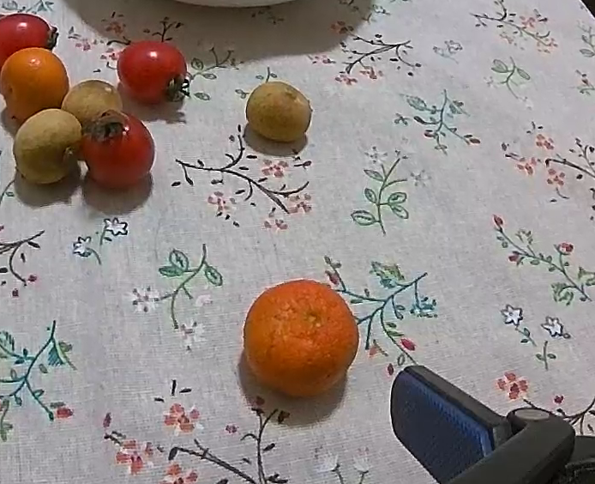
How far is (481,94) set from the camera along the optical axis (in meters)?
0.312

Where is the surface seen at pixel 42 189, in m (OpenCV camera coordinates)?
(-0.099, -0.021, 0.235)

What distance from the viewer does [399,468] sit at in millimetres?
196

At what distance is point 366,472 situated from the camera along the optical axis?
193 mm

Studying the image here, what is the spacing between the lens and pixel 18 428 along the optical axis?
0.180 m

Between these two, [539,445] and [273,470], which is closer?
[539,445]

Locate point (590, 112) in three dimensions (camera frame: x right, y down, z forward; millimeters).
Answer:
(163, -68, 321)

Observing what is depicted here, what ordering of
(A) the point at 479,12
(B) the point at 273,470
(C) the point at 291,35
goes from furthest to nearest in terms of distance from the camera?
(A) the point at 479,12 > (C) the point at 291,35 > (B) the point at 273,470

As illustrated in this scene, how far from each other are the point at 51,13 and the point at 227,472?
9.73 inches

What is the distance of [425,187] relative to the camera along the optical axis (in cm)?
26.8

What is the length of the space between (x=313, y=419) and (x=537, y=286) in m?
0.111

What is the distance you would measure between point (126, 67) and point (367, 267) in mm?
131

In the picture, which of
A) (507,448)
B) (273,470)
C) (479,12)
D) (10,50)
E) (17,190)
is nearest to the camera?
(507,448)

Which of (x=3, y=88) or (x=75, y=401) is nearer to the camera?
(x=75, y=401)

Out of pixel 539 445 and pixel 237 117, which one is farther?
pixel 237 117

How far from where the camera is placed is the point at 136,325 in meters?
0.210

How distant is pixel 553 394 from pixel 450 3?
0.241m

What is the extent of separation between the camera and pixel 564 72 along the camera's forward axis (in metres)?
0.339

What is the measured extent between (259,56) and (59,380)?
181 mm

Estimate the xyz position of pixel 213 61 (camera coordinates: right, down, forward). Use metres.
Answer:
(-0.039, -0.086, 0.294)

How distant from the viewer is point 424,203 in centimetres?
26.4

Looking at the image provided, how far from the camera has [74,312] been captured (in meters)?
0.207

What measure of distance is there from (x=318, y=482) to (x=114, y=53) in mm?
214
